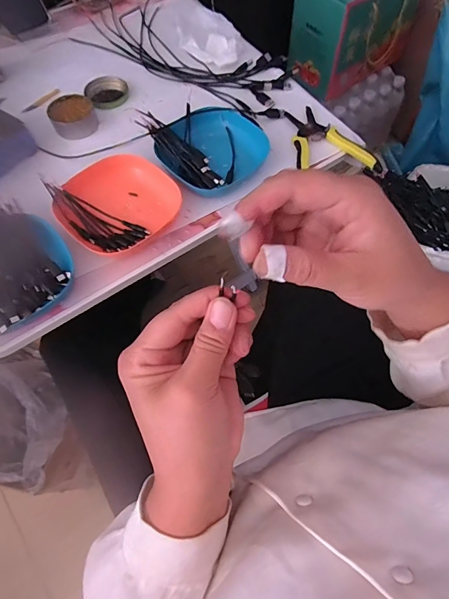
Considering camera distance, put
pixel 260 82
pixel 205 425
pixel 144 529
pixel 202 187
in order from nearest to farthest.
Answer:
pixel 205 425
pixel 144 529
pixel 202 187
pixel 260 82

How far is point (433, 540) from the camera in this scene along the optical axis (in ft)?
0.651

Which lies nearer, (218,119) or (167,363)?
(167,363)

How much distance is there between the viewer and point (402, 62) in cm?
102.1

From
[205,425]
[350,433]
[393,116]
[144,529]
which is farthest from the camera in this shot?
[393,116]

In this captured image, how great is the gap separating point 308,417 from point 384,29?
1026 mm

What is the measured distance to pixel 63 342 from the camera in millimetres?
601

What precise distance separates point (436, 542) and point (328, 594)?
0.218 ft

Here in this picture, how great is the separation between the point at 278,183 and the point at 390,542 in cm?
21.2

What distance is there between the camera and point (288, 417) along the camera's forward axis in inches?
16.18

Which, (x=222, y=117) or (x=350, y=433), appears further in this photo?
(x=222, y=117)

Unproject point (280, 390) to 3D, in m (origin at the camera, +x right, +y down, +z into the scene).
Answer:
(0.089, 0.141, 0.569)

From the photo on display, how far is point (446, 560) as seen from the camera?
189 mm

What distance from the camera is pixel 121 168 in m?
0.495

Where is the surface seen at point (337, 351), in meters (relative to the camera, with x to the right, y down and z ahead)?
(0.171, 0.078, 0.543)

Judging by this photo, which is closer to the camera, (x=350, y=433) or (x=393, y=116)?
(x=350, y=433)

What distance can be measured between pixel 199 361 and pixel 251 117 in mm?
470

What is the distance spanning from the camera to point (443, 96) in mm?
738

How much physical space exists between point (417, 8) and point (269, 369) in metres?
1.023

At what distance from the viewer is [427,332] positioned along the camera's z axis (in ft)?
0.819

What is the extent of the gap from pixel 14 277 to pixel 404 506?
0.425 metres

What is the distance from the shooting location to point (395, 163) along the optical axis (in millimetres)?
898

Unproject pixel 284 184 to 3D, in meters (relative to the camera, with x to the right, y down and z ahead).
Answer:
(0.032, -0.060, 0.191)
